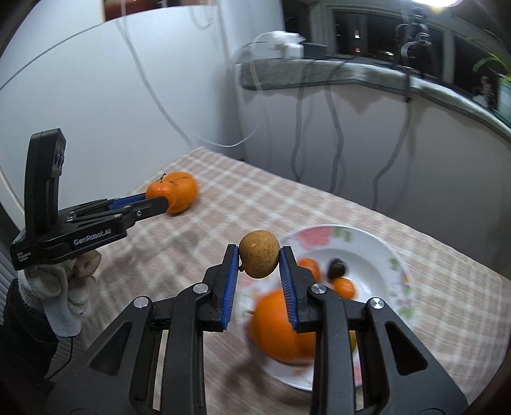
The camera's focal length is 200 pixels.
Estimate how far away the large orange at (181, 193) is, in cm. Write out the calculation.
Actual size: about 6.4 cm
Endpoints: (178, 171), (185, 210)
Size in pixels = sqrt((185 - 178)^2 + (210 - 171)^2) = 40 px
Distance from the camera = focal length * actual size / size in pixels = 200 * 6.4 / 40 = 32.0 cm
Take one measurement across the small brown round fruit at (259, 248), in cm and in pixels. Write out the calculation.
Actual size: about 3.0 cm
Endpoints: (259, 230), (259, 278)
Size in pixels = 278 - 230 = 48 px
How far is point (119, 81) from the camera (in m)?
0.266
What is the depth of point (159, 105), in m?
0.367
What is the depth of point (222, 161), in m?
0.414
